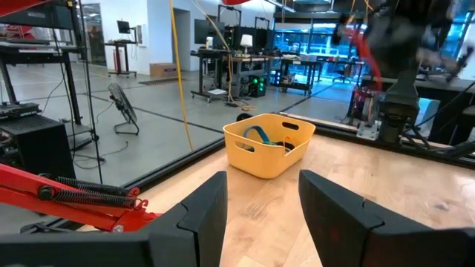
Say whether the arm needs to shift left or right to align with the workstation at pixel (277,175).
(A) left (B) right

B

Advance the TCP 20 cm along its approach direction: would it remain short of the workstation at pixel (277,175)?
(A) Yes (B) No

A

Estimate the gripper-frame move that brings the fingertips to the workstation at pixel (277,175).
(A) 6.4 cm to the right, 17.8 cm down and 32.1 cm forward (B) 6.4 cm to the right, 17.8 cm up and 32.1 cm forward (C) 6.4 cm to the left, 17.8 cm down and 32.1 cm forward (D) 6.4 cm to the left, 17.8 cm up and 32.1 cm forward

A

